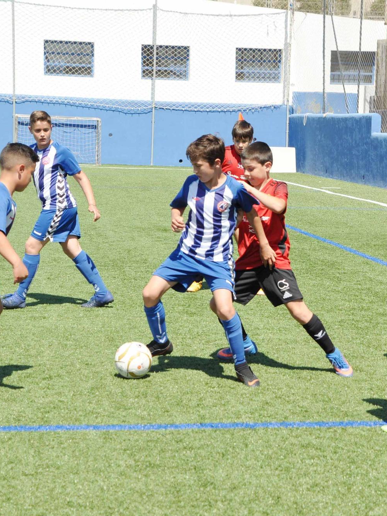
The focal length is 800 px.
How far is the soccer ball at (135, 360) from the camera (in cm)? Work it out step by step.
Endpoints: (114, 360), (152, 360)
Actual size ≈ 23.3 cm
Size in pixels = 152 - 114 = 38 px
Distance from the camera = focal length * actual size / size in pixels = 800 * 23.3 / 38 = 490.5 cm
